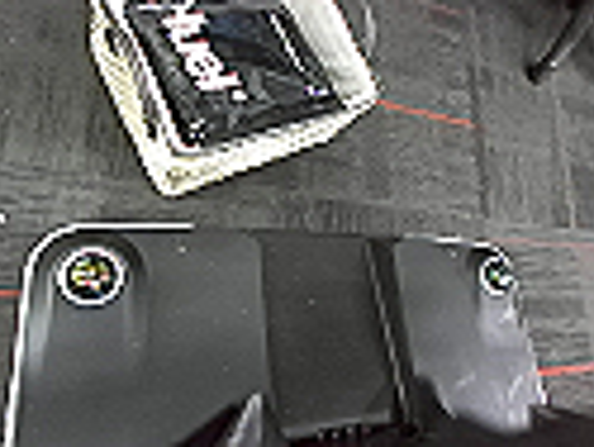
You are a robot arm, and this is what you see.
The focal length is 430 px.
Prompt: distance camera the floor at (544, 206)
(in cm) Tell me briefly.
Response: Close to 116.0 centimeters.

Prompt: Is point (121, 78) in front of point (472, 59), as seen from the camera?
Response: yes

Prompt: Which one is less deep in the scene, point (439, 316) or point (59, 259)? Tell me briefly.
Response: Point (59, 259).

